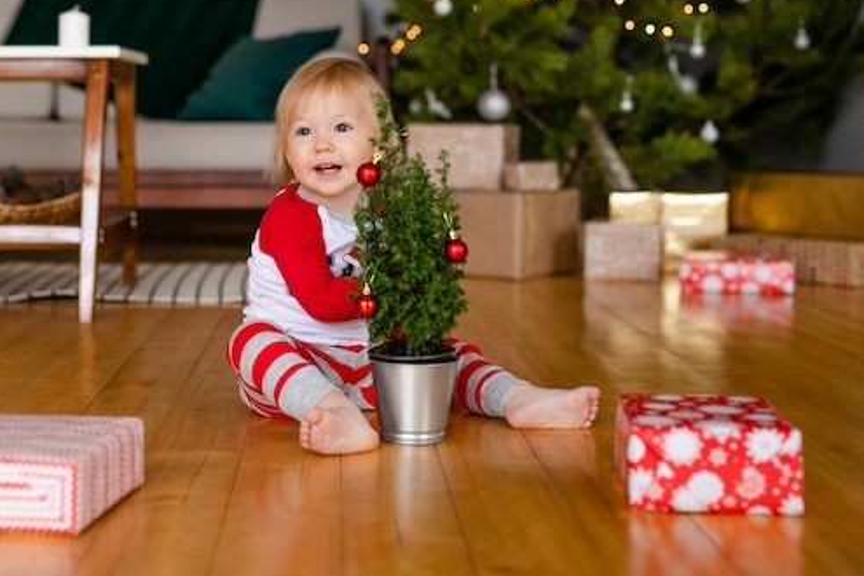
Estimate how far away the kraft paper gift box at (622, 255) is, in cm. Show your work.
Opposite edges: (583, 251), (662, 251)
True size ≈ 20.8 cm
Size in pixels = 662 - 583 = 79 px
Focal length ≈ 1380 px
Distance from the camera = focal length · true size / size in pixels = 1380 · 20.8 / 79 = 363.3 cm
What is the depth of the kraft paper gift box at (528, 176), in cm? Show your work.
Opposite edges: (502, 177), (560, 176)
True size ≈ 15.6 cm
Size in pixels = √((560 - 502)² + (177 - 176)²) = 58 px
Distance from the camera = focal length · true size / size in pixels = 1380 · 15.6 / 58 = 371.2 cm
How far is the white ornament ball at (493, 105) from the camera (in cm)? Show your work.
Opposite edges: (476, 105), (511, 105)
True size ≈ 9.5 cm
Size in pixels = 511 - 476 = 35 px
Distance from the camera = focal length · true size / size in pixels = 1380 · 9.5 / 35 = 374.6 cm
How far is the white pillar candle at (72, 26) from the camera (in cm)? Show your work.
Opposite edges: (75, 5), (75, 48)
True size ≈ 8.9 cm
Size in pixels = 48 - 5 = 43 px
Distance from the camera = focal length · true size / size in pixels = 1380 · 8.9 / 43 = 285.6 cm
